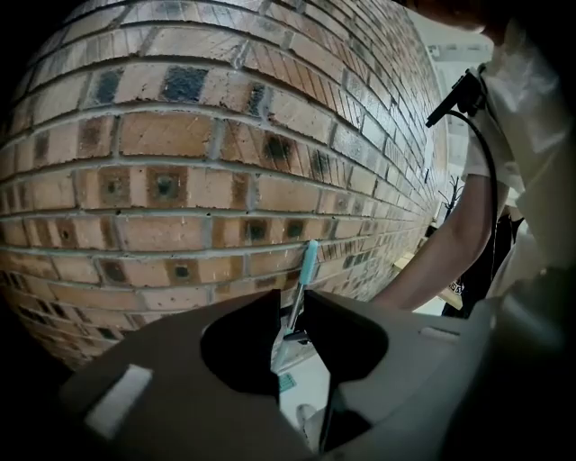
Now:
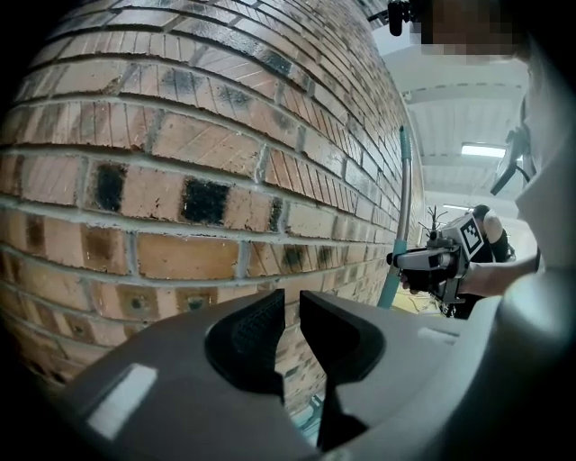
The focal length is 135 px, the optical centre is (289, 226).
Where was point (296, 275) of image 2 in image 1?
[283, 176]
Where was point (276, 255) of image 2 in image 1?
[255, 140]
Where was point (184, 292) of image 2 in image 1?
[155, 170]
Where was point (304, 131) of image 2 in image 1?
[292, 35]
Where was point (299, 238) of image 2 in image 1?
[285, 129]
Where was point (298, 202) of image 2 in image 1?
[284, 91]
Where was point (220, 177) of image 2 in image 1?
[200, 64]
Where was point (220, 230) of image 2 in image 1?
[195, 106]
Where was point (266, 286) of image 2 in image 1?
[244, 179]
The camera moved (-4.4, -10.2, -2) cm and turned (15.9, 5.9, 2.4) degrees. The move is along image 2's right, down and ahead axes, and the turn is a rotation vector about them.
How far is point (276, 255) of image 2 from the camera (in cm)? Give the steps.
Match in image 1: (255, 140)
Lens distortion: too large to triangulate
Depth ≈ 19.0 cm
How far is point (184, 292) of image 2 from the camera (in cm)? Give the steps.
Match in image 1: (155, 170)
Lens distortion: too large to triangulate
Depth ≈ 12.3 cm
